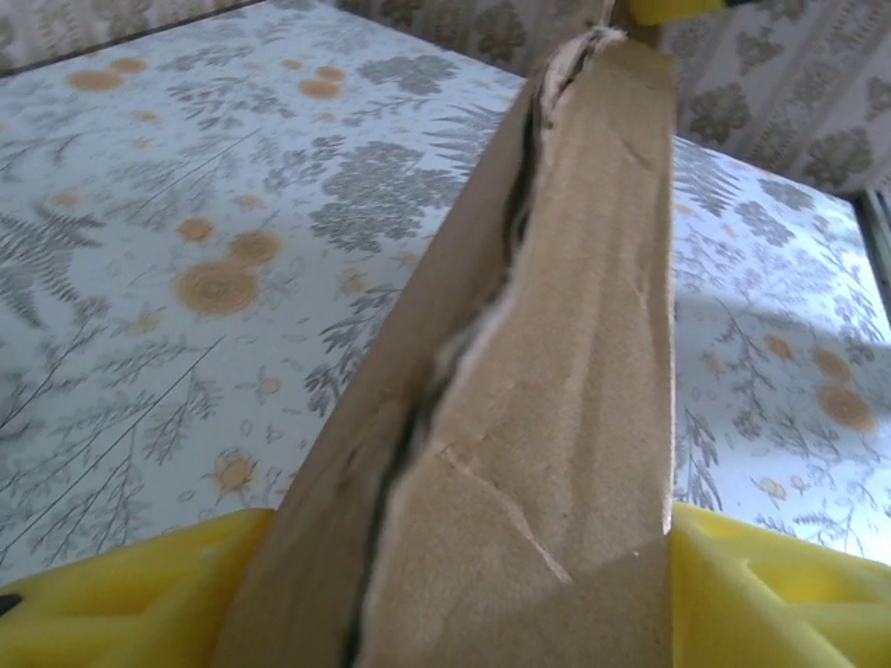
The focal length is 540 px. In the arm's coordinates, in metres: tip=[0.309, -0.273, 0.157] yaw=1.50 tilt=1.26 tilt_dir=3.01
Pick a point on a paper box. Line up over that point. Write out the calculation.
Paper box: at (557, 418)
Going straight down, the gripper lands at: (460, 533)
Error right in the image: about 0.013 m
Error up in the image: about 0.013 m
Image right, in the arm's axes = (cos(yaw), sin(yaw)) = (cos(1.50), sin(1.50)) = (0.071, 0.997)
Image up, in the arm's axes = (-sin(yaw), cos(yaw)) = (-0.997, 0.071)
Move = error right * image right + error up * image up = 0.013 * (0.071, 0.997) + 0.013 * (-0.997, 0.071) = (-0.012, 0.014) m
New position = tip + move = (0.309, -0.273) + (-0.012, 0.014) = (0.297, -0.259) m
Length of the move = sqrt((-0.012)^2 + 0.014^2) = 0.018 m
Lined up before the move (within 0.02 m)? 0.018 < 0.02, so yes
